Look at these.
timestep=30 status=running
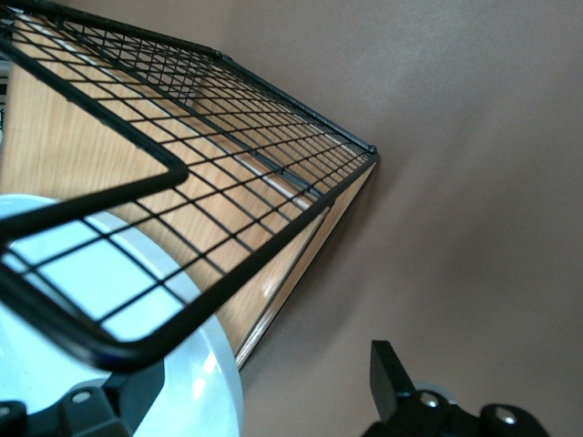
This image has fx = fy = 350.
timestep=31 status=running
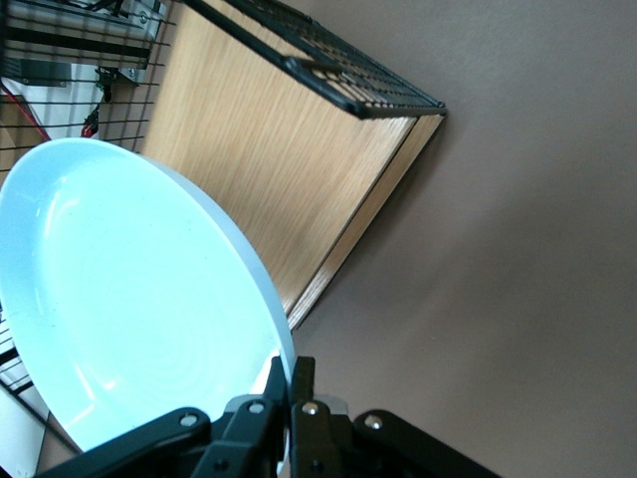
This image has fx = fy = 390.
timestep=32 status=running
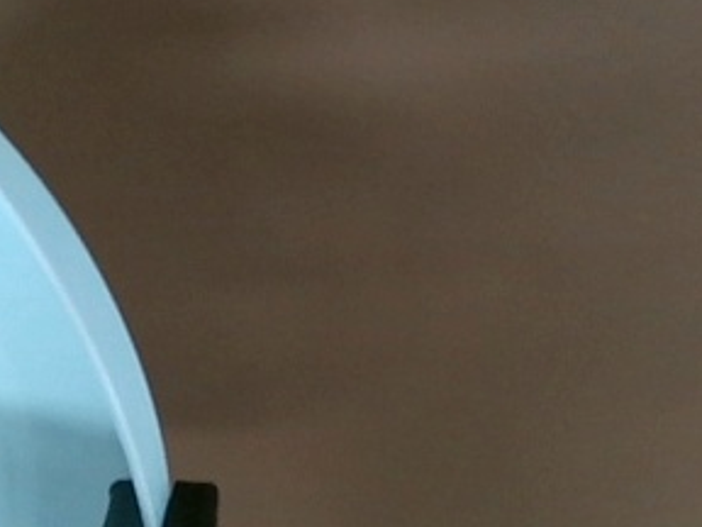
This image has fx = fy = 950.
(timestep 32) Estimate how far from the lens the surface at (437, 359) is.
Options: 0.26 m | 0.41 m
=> 0.41 m
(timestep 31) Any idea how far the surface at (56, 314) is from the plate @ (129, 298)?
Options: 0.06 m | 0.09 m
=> 0.06 m
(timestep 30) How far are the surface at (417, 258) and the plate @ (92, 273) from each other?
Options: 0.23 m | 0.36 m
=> 0.23 m
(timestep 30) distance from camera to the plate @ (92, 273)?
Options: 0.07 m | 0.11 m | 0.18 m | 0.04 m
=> 0.18 m
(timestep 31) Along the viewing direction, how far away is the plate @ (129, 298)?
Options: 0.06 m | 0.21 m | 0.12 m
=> 0.21 m
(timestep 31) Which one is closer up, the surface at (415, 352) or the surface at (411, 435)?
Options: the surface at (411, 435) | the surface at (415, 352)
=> the surface at (411, 435)
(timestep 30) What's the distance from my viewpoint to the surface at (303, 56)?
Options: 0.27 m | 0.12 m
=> 0.27 m
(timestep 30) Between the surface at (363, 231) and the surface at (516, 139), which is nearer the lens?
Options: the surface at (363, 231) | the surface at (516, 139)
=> the surface at (516, 139)
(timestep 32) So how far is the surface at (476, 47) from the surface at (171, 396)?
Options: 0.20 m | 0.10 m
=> 0.20 m
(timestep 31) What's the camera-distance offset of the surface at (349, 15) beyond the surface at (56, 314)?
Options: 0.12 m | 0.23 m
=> 0.12 m
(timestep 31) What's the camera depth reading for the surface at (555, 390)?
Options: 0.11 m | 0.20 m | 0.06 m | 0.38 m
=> 0.38 m
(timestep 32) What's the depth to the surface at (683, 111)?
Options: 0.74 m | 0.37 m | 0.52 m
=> 0.37 m
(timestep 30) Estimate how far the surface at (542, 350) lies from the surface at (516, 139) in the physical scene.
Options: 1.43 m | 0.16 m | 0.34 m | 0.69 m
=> 0.16 m
